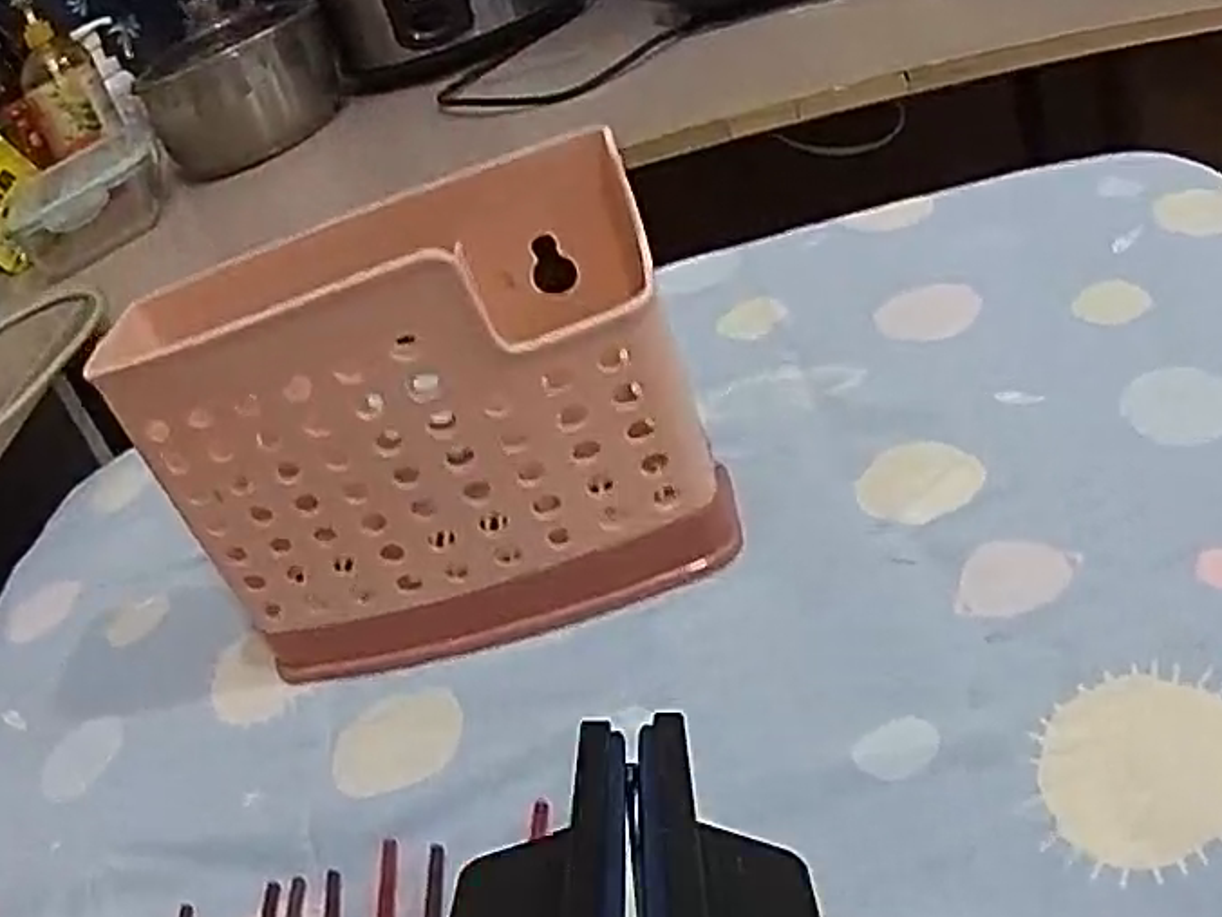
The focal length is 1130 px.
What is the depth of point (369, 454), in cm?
35.5
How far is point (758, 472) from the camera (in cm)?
42.7
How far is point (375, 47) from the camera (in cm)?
93.7
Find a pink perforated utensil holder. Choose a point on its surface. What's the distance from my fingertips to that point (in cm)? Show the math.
Where the fingertips would meet: pixel (642, 790), depth ≈ 12.9 cm
Pink perforated utensil holder: pixel (429, 444), depth ≈ 35.5 cm
Forward = object depth - fingertip depth = 35.5 - 12.9 = 22.6 cm
Right of the fingertips ≈ -6.6 cm
Down from the fingertips ≈ -4.8 cm
Straight-line distance = √(forward² + right² + down²) = √(22.6² + (-6.6)² + (-4.8)²) = 24.0 cm
